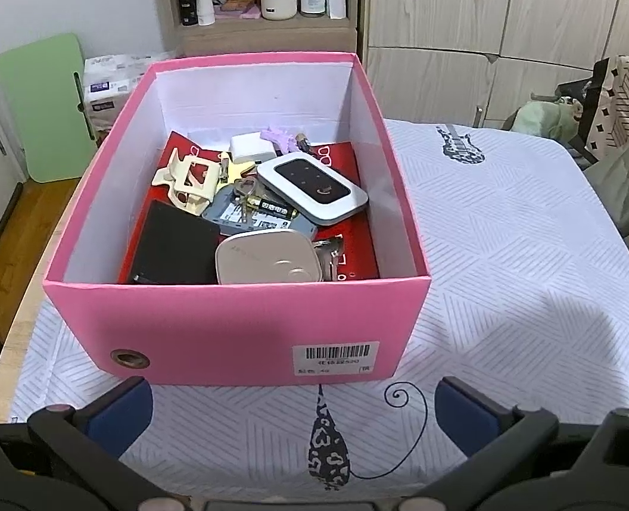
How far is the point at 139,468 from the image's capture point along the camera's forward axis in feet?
0.814

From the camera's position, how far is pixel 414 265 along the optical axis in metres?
0.242

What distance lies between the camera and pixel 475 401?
0.374ft

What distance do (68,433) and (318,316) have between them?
0.537 feet

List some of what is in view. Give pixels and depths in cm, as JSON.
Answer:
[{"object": "beige round-cornered case", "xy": [267, 265], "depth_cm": 31.2}, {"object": "white patterned tablecloth", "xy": [519, 279], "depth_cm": 36.5}, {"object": "black wallet", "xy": [174, 243], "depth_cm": 31.5}, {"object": "pink box", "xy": [233, 327], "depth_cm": 23.6}]

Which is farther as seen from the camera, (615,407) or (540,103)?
(540,103)

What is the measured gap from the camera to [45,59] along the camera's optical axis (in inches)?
49.00

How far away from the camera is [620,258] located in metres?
0.386

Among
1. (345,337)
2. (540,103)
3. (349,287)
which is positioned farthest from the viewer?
(540,103)

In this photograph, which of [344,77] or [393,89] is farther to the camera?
[393,89]

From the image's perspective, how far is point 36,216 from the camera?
1425 mm

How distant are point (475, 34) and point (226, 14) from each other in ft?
2.183

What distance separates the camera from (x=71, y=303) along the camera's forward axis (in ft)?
0.711

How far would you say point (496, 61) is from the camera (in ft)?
3.545

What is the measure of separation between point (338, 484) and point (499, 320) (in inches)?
7.12

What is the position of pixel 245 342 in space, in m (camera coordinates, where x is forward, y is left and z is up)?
(0.247, 0.039, -0.049)

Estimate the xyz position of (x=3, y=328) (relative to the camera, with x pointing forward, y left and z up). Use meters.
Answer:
(1.104, 0.939, -0.211)

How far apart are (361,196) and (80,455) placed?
0.333 m
